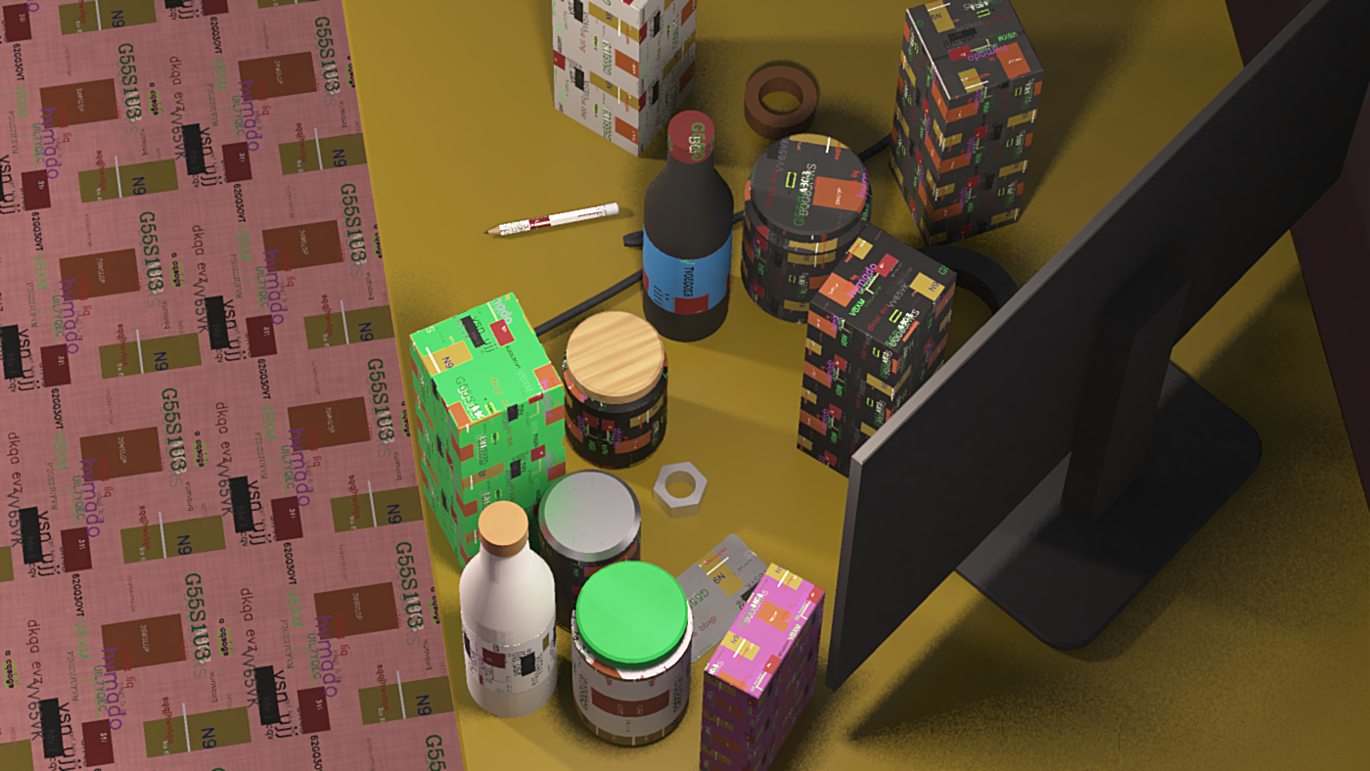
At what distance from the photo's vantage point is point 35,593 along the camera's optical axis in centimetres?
365.7

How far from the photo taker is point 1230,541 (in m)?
2.670

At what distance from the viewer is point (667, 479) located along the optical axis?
8.767 feet

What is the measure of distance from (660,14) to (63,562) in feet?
3.985

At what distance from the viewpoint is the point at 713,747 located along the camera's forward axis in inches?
100.03

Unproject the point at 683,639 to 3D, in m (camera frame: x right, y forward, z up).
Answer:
(-0.001, 2.502, -0.161)

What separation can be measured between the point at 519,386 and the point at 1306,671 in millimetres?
574

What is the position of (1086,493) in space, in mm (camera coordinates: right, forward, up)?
(267, 2626, -72)

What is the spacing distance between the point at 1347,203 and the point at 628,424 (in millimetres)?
640

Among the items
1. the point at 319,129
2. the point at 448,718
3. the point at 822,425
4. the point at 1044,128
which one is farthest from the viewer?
the point at 319,129

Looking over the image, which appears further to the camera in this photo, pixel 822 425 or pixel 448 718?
pixel 448 718

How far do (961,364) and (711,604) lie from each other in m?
0.430

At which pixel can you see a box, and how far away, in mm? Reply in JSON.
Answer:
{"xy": [486, 419], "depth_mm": 2455}

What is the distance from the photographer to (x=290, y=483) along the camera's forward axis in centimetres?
371.4

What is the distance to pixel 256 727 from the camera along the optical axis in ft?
11.804

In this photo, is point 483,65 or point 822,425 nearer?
point 822,425

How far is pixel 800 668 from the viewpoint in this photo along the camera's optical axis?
99.33 inches

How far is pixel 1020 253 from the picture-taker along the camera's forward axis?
2772mm
